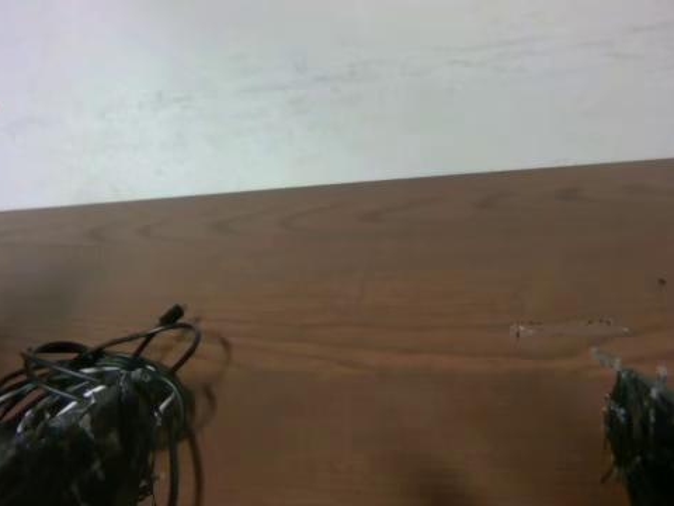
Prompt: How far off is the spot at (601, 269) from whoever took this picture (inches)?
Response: Maybe 14.4 inches.

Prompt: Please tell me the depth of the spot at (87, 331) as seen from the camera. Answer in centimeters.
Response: Maybe 44.1 centimeters.

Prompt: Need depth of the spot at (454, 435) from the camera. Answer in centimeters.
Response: It's about 26.7 centimeters away.

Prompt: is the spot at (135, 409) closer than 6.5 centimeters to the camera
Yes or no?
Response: No

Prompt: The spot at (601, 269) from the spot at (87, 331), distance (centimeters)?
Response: About 46.4 centimeters, straight-line.

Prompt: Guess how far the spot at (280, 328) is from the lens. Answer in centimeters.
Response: The spot at (280, 328) sits about 38.7 centimeters away.

